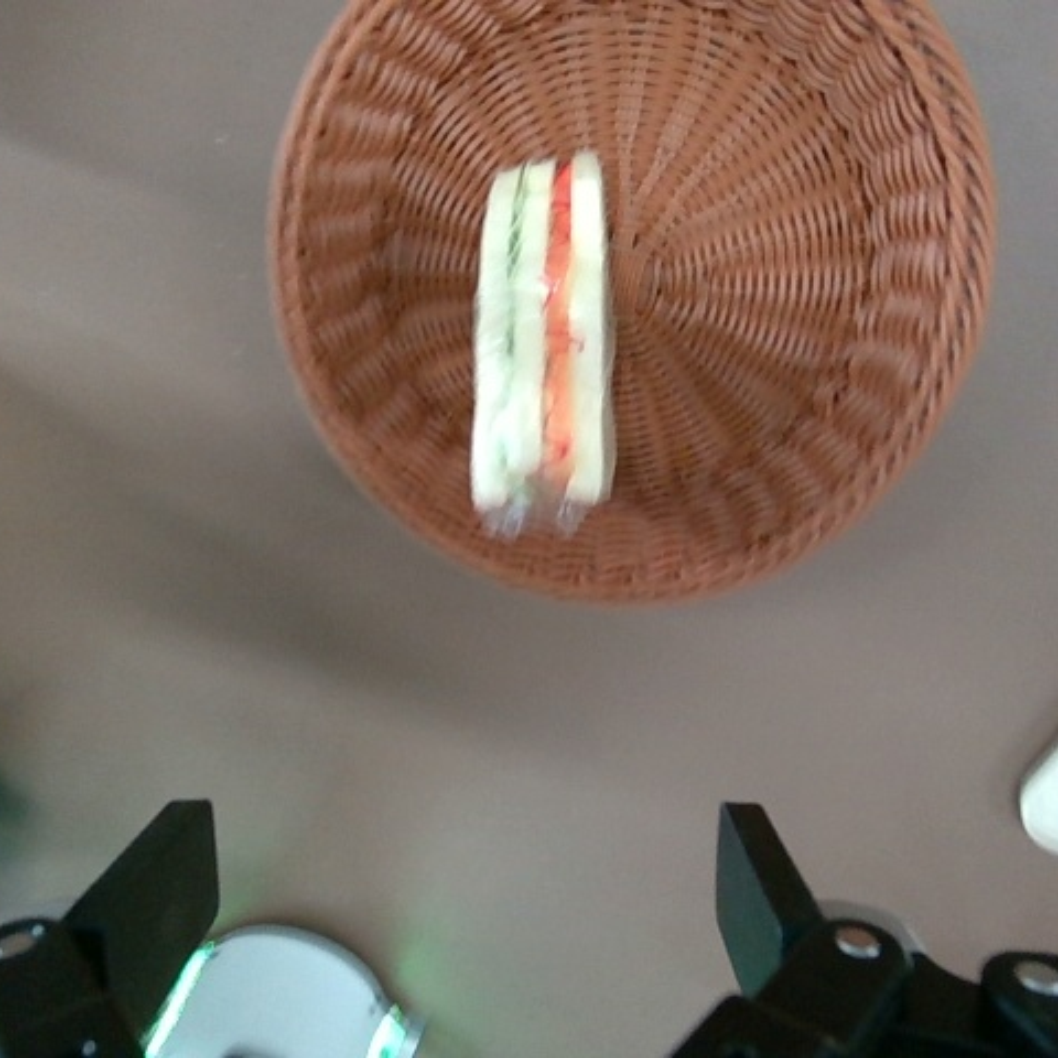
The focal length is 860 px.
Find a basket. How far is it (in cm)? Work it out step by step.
Pixel: (787, 144)
Edge pixels: (276, 300), (986, 300)
Apparent size = 986 - 276 = 710 px
Actual size ≈ 29.1 cm
Depth = focal length × actual size / apparent size = 860 × 29.1 / 710 = 35.2 cm
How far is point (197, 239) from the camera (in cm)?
41.8
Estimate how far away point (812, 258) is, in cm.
37.3
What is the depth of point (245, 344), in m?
0.439
